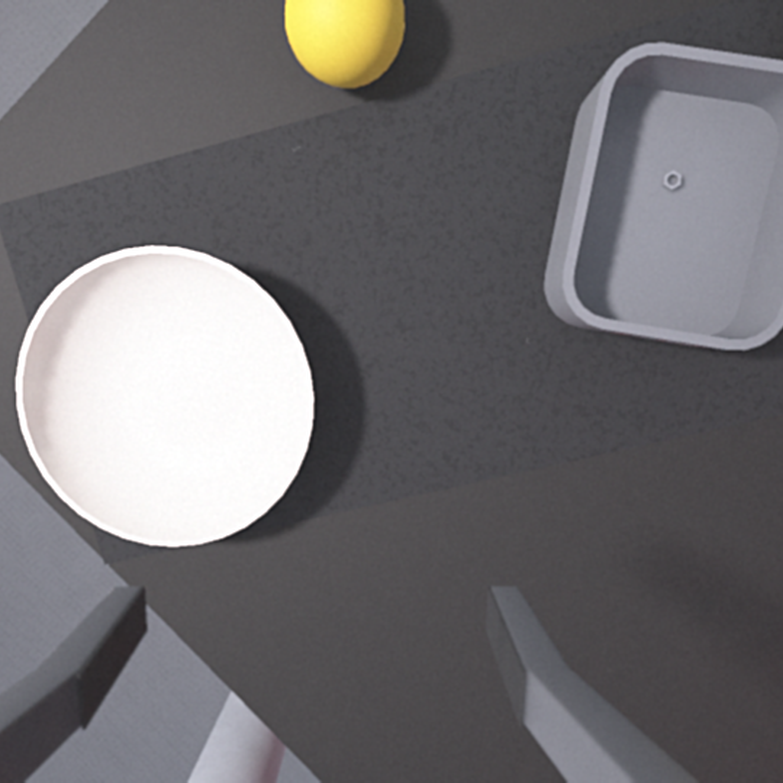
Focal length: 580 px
Input: How much more must the gripper move forward for its fingers to be level with the bowl seen at 164,396?
(A) 265 mm
(B) 152 mm
(C) 87 mm
(D) 462 mm
Output: A
Input: Given the gripper's current pointing direction, how far ahead of the fingertips is the ball?
(A) 69 mm
(B) 120 mm
(C) 210 mm
Output: C
Input: How far vertically does the nut sit from the gripper's forward line, in the gripper's own frame?
(A) up by 136 mm
(B) down by 136 mm
Output: A
Input: How much does the wrist need to advance for the fingertips to be even with the tray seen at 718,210?
(A) 1013 mm
(B) 2058 mm
(C) 245 mm
(D) 498 mm
Output: C
Input: Figure out the three-component gripper-frame offset to the point at 244,93.
(A) left by 65 mm / up by 192 mm / forward by 275 mm
(B) right by 65 mm / up by 192 mm / forward by 275 mm
(C) right by 65 mm / down by 192 mm / forward by 275 mm
(D) left by 65 mm / down by 192 mm / forward by 275 mm
Output: A
Input: How far apart are the jaw tips and the point at 335,470?
(A) 263 mm
(B) 152 mm
(C) 454 mm
(D) 88 mm
Output: A
Input: How much does the wrist need to advance for the fingertips to be even with the nut?
(A) 246 mm
(B) 125 mm
Output: A
